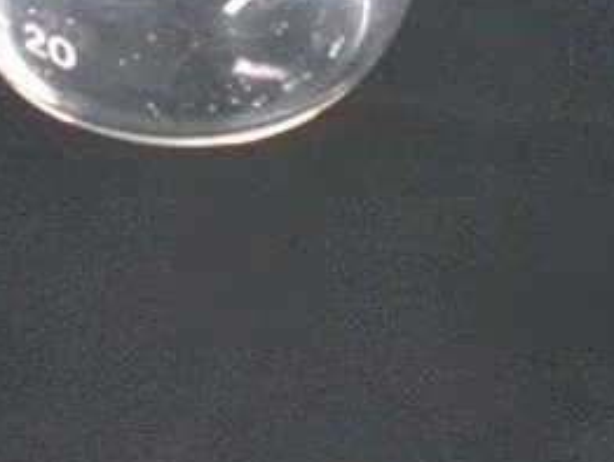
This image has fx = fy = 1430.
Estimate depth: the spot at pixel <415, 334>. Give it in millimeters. Approximately 556 millimeters.
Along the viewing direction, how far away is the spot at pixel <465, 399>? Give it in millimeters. Roughly 539 millimeters from the viewpoint.
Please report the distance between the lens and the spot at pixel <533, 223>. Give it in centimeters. 59.9 centimeters or so.
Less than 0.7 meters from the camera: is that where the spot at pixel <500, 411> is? yes
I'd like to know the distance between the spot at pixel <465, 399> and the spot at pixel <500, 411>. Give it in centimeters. 1.3 centimeters or so.
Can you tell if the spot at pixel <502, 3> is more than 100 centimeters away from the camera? no
